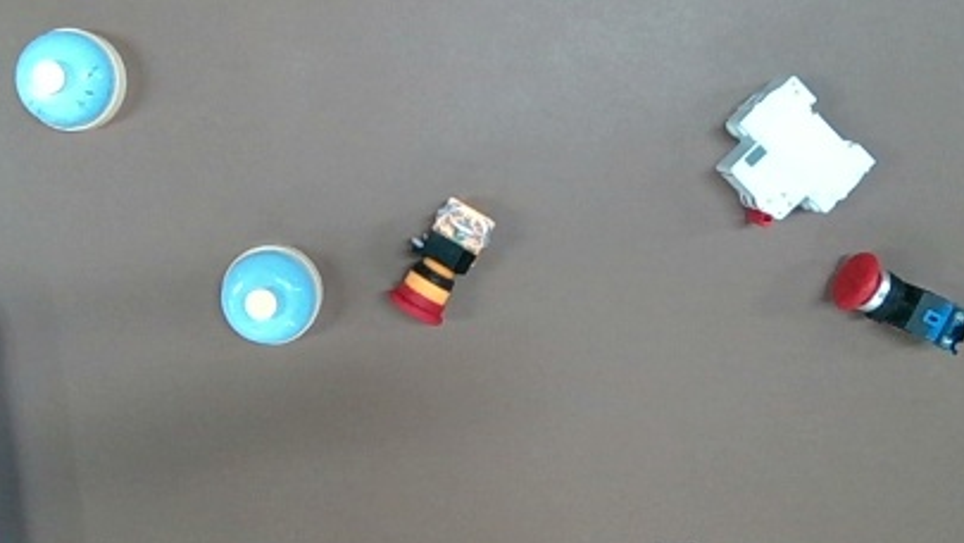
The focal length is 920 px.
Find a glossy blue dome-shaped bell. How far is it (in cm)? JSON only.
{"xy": [70, 70], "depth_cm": 54.9}
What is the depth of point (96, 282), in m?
0.600
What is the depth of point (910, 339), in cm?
59.1
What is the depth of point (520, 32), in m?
0.575
